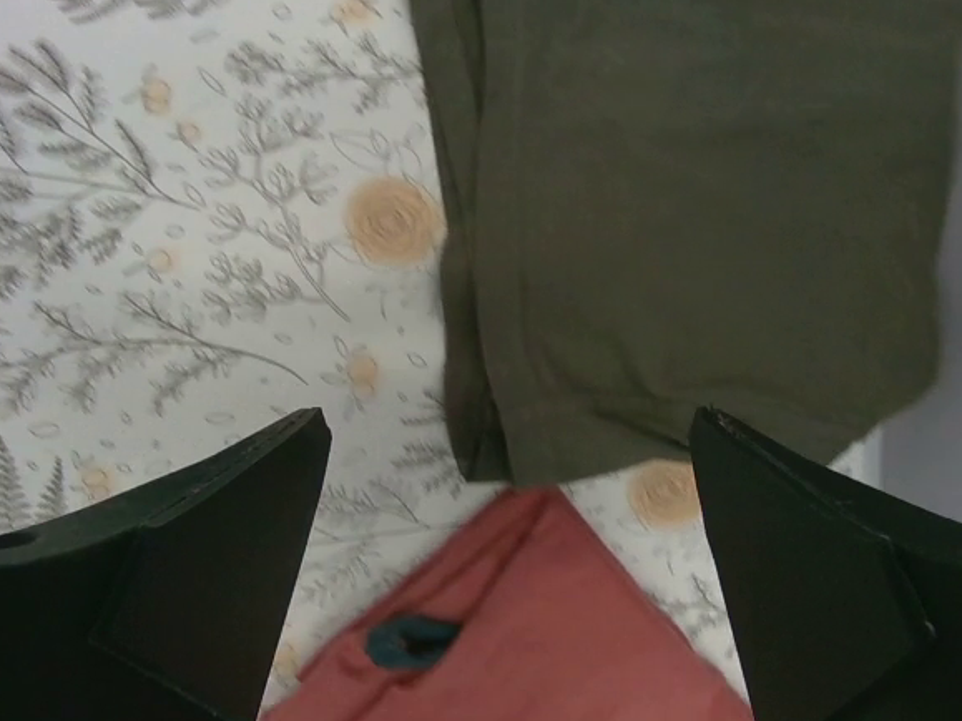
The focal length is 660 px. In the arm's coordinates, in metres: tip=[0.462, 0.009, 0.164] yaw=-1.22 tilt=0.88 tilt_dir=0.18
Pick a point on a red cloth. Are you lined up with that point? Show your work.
Red cloth: pixel (564, 647)
Going straight down, the gripper lands at: (448, 380)
Gap right in the image ≈ 0.047 m
Gap up in the image ≈ -0.114 m
Image right, in the arm's axes = (cos(yaw), sin(yaw)) = (cos(-1.22), sin(-1.22)) = (0.344, -0.939)
Image up, in the arm's axes = (-sin(yaw), cos(yaw)) = (0.939, 0.344)
Move = gap right × image right + gap up × image up = 0.047 × (0.344, -0.939) + (-0.114) × (0.939, 0.344) = (-0.091, -0.083) m
Goal = tip + move = (0.462, 0.009) + (-0.091, -0.083) = (0.371, -0.074) m
Length of the move = √((-0.091)² + (-0.083)²) = 0.123 m
Lined up (within 0.02 m)? 0.123 ≥ 0.02, so no
